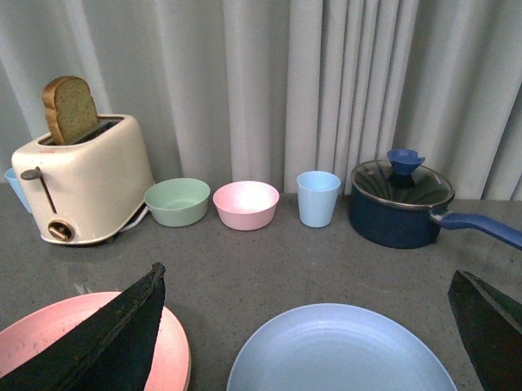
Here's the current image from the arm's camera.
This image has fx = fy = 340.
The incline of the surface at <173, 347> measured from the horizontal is 42°.
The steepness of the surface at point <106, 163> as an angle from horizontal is 86°.
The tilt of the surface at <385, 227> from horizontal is 89°.
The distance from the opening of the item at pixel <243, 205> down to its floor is 4.0 centimeters.
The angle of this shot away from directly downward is 60°.
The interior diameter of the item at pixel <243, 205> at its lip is 11.2 centimeters.
